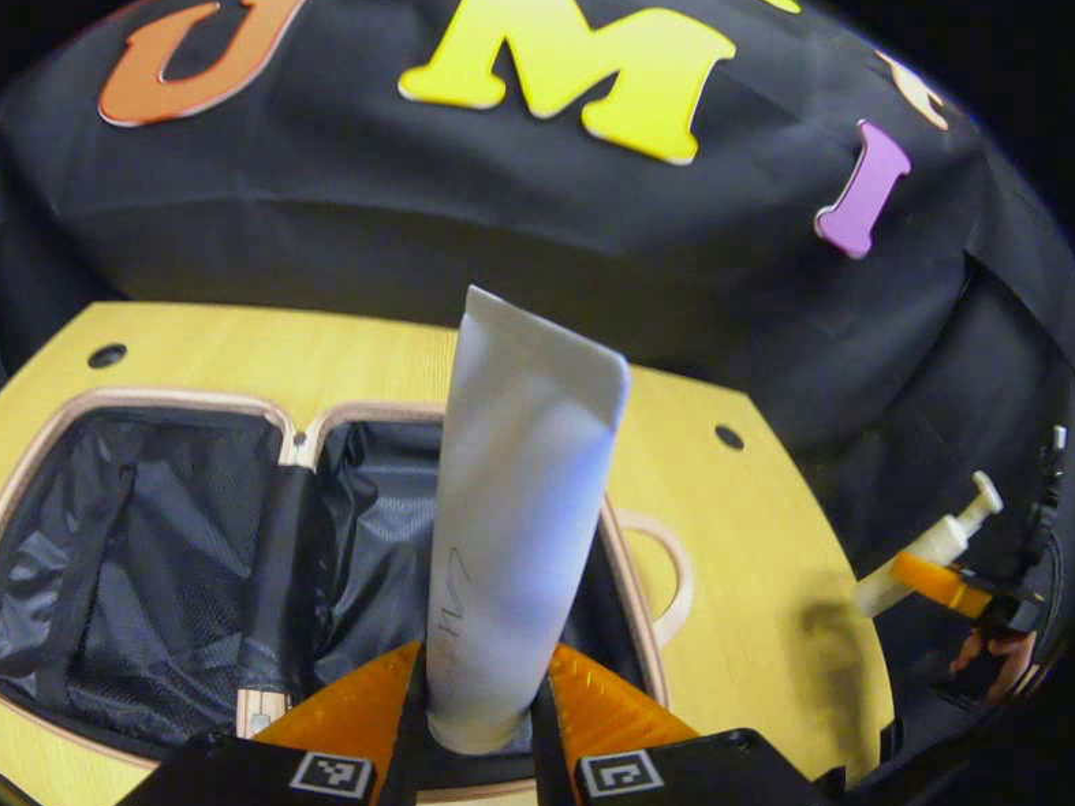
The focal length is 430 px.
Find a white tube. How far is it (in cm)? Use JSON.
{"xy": [540, 383], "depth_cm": 6.8}
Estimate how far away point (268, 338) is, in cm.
45.0
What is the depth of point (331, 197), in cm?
37.4
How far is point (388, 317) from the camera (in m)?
0.518
